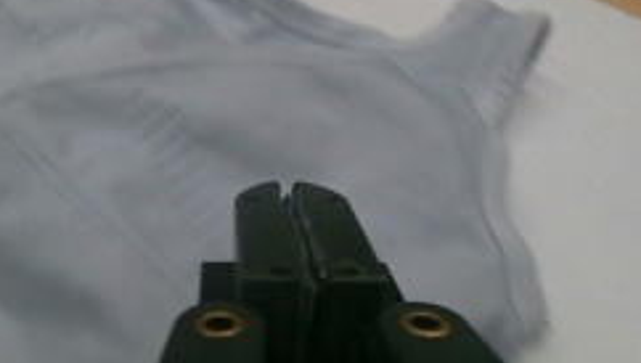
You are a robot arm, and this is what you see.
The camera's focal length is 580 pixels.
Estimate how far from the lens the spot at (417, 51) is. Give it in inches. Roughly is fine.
12 in.
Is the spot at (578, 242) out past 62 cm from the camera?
No.
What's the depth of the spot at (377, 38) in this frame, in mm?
290 mm.
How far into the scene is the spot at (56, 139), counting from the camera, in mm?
196 mm.
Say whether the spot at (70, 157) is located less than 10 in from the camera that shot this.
Yes.
